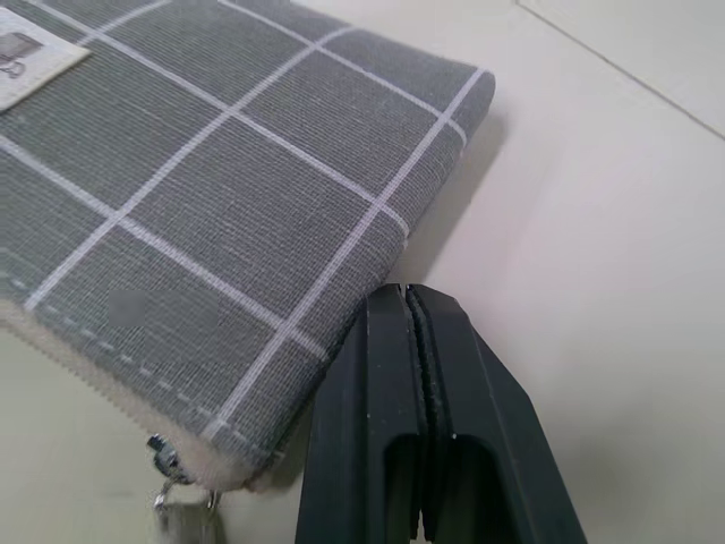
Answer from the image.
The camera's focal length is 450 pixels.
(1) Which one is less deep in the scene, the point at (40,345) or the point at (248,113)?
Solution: the point at (40,345)
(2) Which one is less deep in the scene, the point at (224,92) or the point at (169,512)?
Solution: the point at (169,512)
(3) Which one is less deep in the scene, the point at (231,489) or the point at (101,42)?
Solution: the point at (231,489)
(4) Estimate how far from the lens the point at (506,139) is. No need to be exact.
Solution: 14 cm
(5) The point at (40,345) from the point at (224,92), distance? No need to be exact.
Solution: 7 cm
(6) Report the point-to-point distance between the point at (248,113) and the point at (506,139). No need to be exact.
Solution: 8 cm
